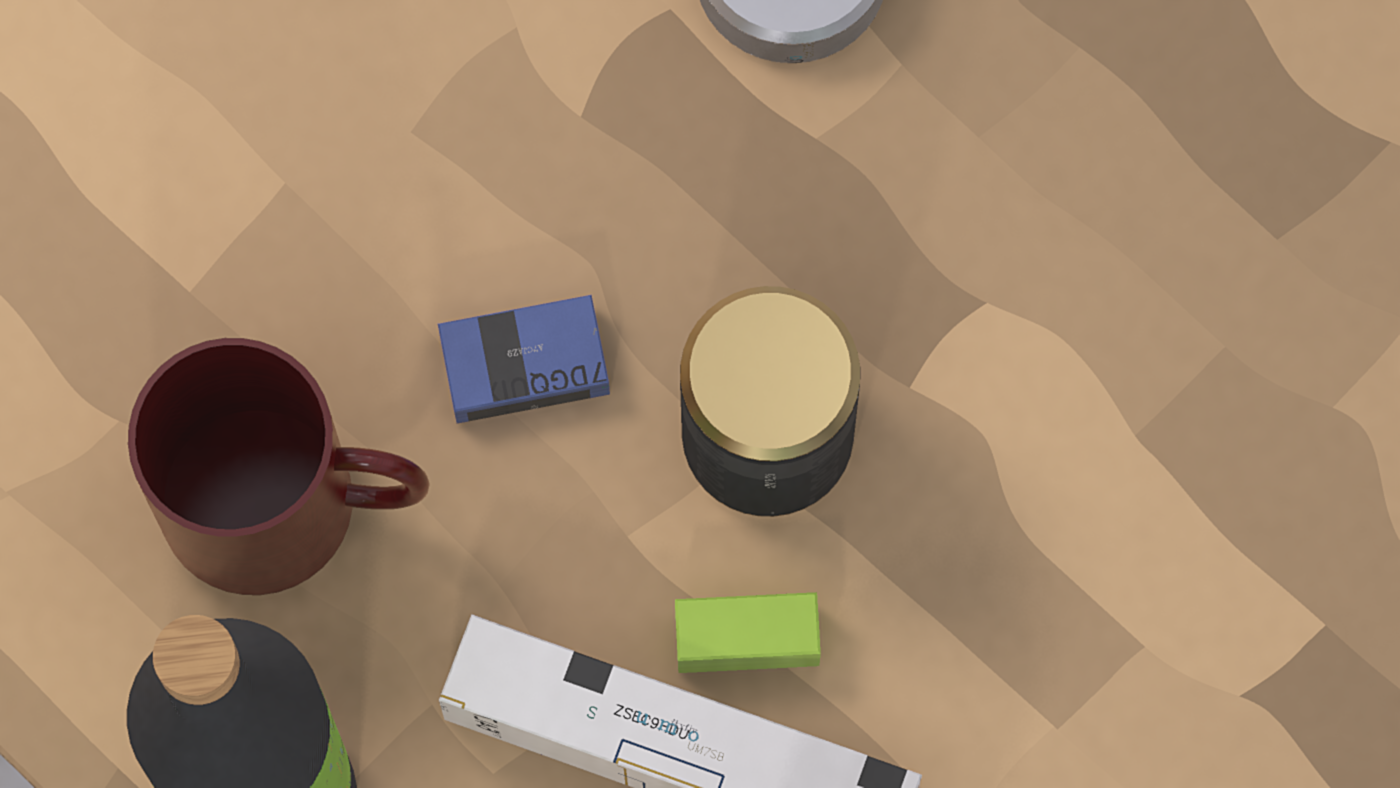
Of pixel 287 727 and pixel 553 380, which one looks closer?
pixel 287 727

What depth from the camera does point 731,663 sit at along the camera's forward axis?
207.7 centimetres

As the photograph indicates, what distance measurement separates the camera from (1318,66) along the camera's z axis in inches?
85.00

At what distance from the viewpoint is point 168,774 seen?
1881mm

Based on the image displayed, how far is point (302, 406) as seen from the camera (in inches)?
81.94

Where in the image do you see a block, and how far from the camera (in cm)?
[747,632], 206.8 cm

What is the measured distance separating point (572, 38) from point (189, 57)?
0.553 ft

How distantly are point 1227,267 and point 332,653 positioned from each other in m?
0.42

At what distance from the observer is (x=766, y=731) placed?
6.692 ft

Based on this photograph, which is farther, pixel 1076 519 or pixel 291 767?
pixel 1076 519

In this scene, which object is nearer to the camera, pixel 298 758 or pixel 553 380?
pixel 298 758

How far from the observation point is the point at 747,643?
81.35 inches

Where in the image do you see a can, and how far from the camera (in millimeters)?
(769, 400), 2008 millimeters

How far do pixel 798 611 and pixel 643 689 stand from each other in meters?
0.08

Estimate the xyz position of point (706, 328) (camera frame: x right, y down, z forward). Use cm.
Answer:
(0.3, -2.7, 201.6)

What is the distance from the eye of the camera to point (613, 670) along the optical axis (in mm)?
2046

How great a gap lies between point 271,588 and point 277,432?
7.0 centimetres

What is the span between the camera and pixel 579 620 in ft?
6.88

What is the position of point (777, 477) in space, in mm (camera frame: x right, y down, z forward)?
(32, 35, 2035)
